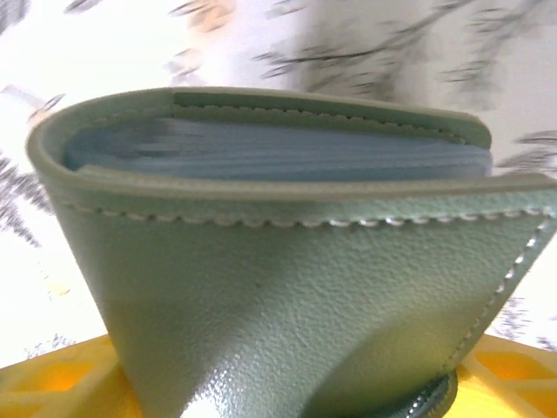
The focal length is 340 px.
Along the viewing direction, how far away is the card holder located at [287, 296]?

Around 1.9 inches.

Along the viewing direction, how far away is the point at [352, 50]?

Around 3.4 inches.

Along the viewing direction, how far away is the point at [441, 77]?

Around 3.4 inches.

Along the viewing direction, how far away is the point at [329, 14]?

Around 3.2 inches.

Along the viewing direction, how far away is the point at [439, 21]?

Around 3.2 inches.

